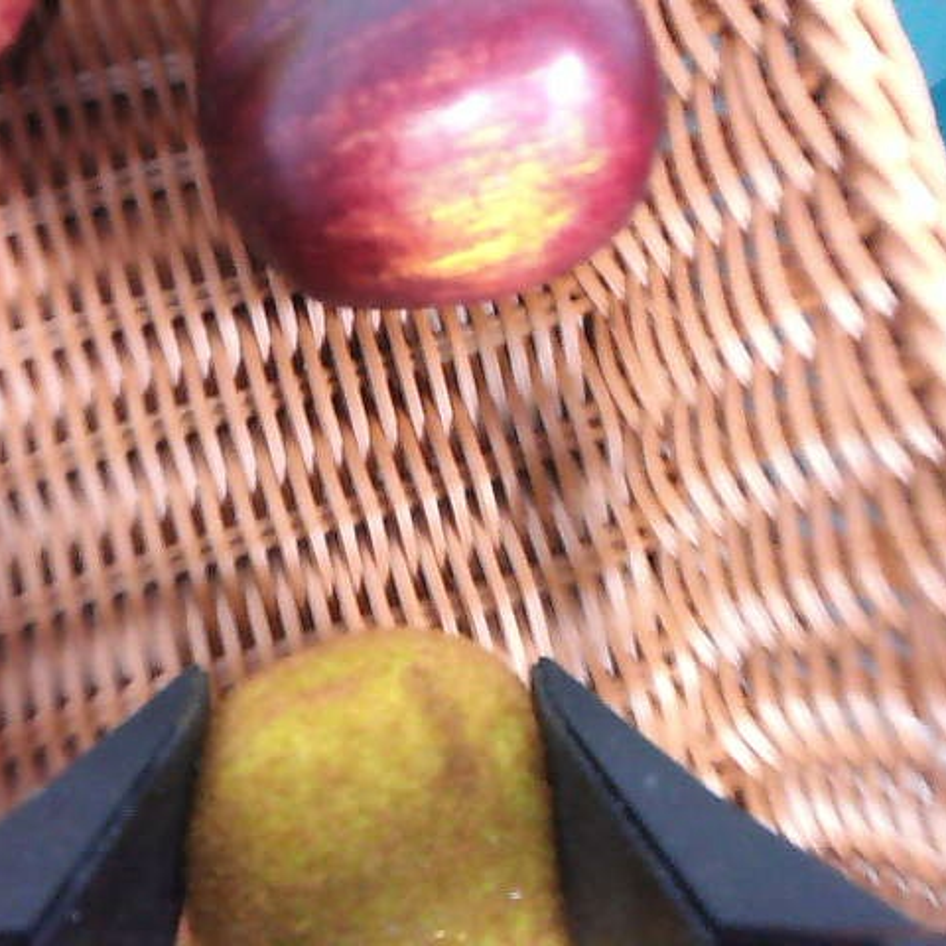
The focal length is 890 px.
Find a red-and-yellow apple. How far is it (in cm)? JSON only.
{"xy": [428, 138], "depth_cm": 11.2}
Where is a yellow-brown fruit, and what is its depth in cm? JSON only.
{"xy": [373, 799], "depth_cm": 9.6}
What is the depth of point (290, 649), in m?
0.156
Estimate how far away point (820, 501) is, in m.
0.132
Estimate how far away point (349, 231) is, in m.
0.121
